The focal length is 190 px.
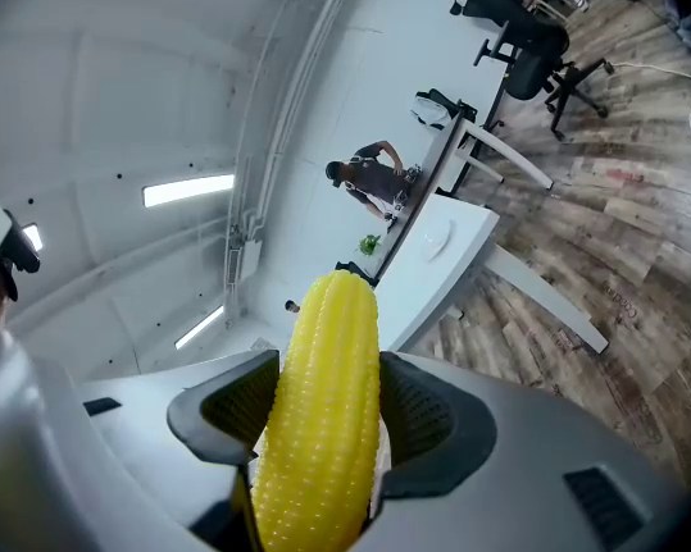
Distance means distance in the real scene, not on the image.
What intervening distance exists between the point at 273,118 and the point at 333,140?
118.8 cm

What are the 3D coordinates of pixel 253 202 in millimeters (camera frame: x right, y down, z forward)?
(-1880, -1486, 3526)

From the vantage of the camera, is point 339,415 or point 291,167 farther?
point 291,167

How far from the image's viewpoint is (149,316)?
2.54 metres

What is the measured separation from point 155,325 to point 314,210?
3929mm

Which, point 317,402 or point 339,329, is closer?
point 317,402

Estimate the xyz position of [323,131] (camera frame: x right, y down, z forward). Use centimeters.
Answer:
(-33.1, -245.8, 277.0)

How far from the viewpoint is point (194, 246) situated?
2.89 meters

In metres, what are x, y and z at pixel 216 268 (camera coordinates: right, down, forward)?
(-2.938, -0.133, 3.865)

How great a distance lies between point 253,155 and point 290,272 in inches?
103.68

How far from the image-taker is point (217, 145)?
7.908 ft

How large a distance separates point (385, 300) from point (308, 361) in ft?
2.42

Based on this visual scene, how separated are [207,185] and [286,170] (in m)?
1.80

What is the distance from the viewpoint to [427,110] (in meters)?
2.08

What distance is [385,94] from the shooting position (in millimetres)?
2231

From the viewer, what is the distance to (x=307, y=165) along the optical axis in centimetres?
314.3

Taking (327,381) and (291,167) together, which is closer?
(327,381)

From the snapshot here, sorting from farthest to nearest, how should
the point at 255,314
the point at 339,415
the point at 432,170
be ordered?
the point at 255,314
the point at 432,170
the point at 339,415

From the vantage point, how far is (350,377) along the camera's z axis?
87mm

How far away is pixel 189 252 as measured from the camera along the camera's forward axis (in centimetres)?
289.6

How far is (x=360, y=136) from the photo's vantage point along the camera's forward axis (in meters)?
2.67

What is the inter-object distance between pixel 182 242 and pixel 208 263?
0.87 m

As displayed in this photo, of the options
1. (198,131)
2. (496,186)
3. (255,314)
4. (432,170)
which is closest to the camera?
(432,170)
